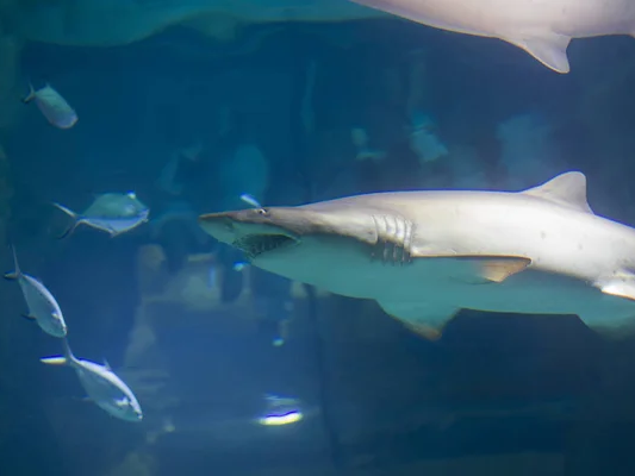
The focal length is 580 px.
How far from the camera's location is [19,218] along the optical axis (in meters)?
7.75

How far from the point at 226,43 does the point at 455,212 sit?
4.45 metres

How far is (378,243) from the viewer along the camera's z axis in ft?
9.14

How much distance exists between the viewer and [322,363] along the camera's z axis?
845 cm

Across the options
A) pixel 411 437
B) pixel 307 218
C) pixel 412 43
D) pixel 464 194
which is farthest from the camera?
pixel 411 437

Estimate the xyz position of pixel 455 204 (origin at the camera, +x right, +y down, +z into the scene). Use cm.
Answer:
(72, -18, 303)

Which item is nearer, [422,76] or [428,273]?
[428,273]

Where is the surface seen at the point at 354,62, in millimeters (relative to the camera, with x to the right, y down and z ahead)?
(416, -1985, 6535)

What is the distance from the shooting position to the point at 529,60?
20.7ft

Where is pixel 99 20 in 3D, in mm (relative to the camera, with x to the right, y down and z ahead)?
(-2386, -2379, 6265)

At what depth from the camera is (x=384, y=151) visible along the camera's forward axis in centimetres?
675

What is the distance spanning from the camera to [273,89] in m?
6.82

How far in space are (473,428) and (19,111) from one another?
7.67m

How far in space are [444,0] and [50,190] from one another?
6.35 metres

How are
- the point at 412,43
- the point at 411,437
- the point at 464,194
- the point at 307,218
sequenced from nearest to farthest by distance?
the point at 307,218, the point at 464,194, the point at 412,43, the point at 411,437

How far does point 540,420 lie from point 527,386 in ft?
2.08

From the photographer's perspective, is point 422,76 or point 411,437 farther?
point 411,437

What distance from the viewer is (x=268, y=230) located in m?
2.53

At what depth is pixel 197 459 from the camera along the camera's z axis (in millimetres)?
10630

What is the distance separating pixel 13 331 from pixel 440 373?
6448mm

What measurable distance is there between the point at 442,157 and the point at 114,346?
5870mm

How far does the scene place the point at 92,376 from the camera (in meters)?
5.77
